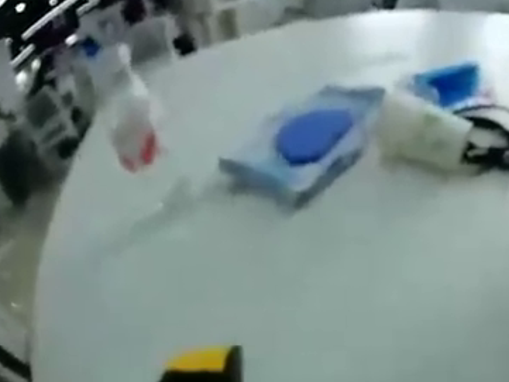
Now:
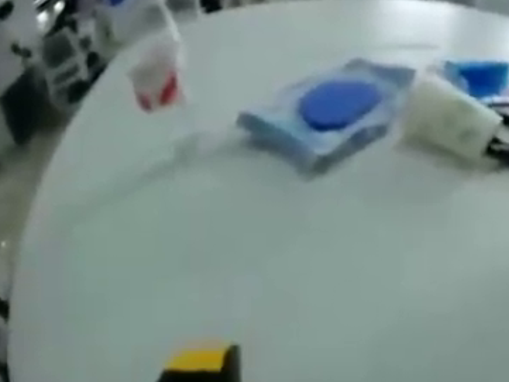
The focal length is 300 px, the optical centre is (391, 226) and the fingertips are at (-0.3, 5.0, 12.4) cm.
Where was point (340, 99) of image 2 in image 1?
[314, 130]
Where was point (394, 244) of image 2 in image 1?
[381, 265]
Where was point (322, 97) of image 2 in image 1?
[296, 131]
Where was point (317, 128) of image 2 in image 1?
[295, 163]
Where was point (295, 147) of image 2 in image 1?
[275, 186]
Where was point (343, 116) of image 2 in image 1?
[318, 147]
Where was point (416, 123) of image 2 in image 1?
[390, 141]
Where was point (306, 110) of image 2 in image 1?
[283, 146]
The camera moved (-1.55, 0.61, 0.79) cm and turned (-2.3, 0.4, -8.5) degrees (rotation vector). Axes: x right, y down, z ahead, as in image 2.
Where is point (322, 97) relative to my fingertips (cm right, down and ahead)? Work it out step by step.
In image 1: (296, 131)
Lens distortion: large, but it mostly cancels out here
Corrected for the turn = (296, 131) rotated by (2.3, -0.4, 8.5) degrees = (309, 104)
Disparity in x = 309 - 322 = -13 px
Pixels from centre = 309 - 391 = -82 px
Depth = (focal length × move right - pixels from centre × move ahead) / disparity = (300 × (-1.55) - (-82) × 0.79) / (-13) = (-465 - (-64.78)) / (-13) = -400.22 / (-13) = 30.8 cm
Right of the camera ≈ -7.7 cm
Down from the camera ≈ -14.3 cm
From the fingertips = (right, down, depth) - fingertips = (-7.7, -14.3, 30.8) - (-0.3, 5.0, 12.4) = (-7.4, -19.3, 18.4) cm
Between the fingers? no
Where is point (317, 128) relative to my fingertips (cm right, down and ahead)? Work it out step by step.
In image 1: (295, 163)
Lens distortion: too large to triangulate
Depth by eye ≈ 27.4 cm
Right of the camera ≈ -7.1 cm
Down from the camera ≈ -9.4 cm
From the fingertips = (right, down, depth) - fingertips = (-7.1, -9.4, 27.4) - (-0.3, 5.0, 12.4) = (-6.8, -14.4, 15.0) cm
Between the fingers? no
